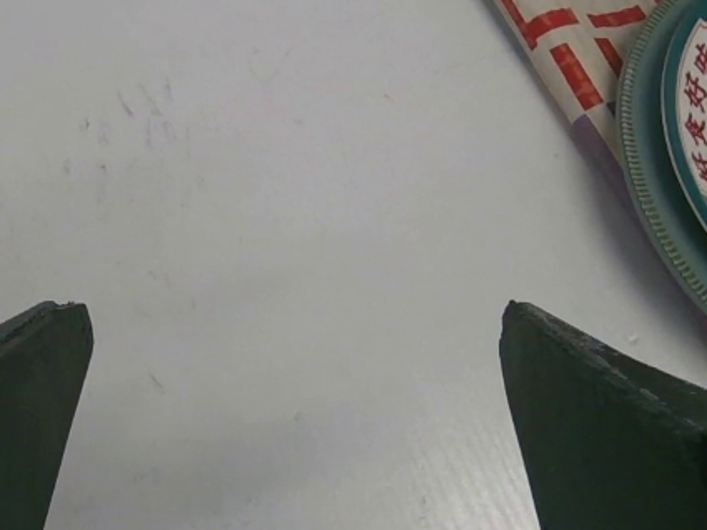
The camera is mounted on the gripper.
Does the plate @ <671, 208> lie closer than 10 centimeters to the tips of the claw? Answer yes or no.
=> no
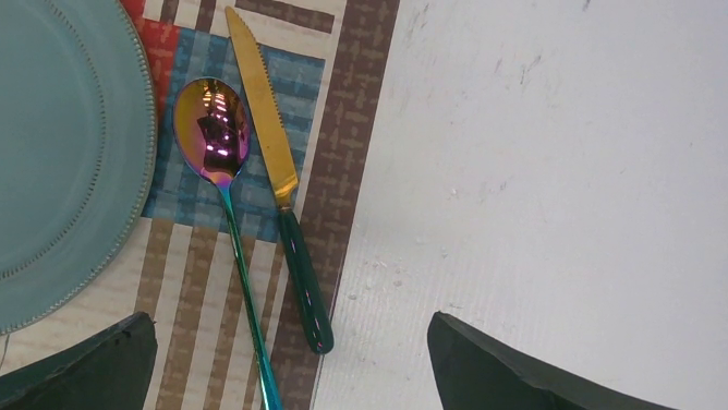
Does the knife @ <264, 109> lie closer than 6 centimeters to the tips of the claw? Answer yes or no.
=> no
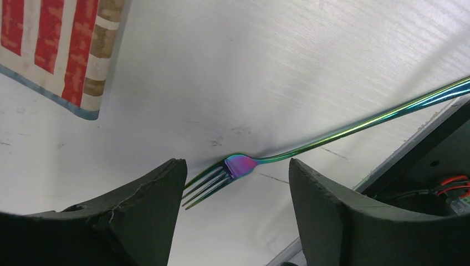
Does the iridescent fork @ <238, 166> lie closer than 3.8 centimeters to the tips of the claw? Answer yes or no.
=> yes
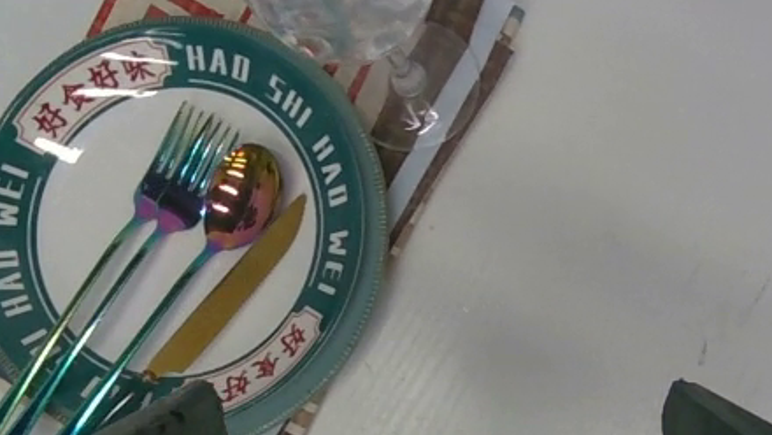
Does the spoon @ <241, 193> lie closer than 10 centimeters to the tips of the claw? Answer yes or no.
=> no
